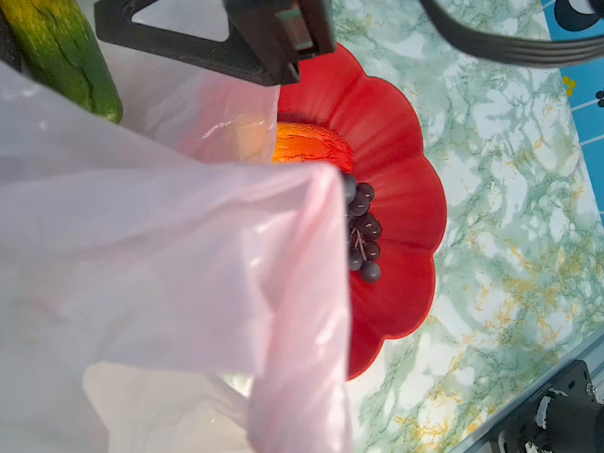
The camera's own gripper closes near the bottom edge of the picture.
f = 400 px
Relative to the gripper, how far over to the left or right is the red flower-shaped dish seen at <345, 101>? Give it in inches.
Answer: My estimate is 2 inches right.
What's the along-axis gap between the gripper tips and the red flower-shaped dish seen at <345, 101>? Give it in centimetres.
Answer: 31 centimetres forward.
